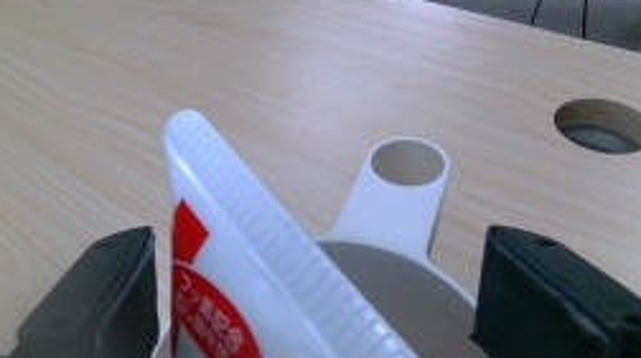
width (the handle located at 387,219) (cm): 2
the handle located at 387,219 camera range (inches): 5
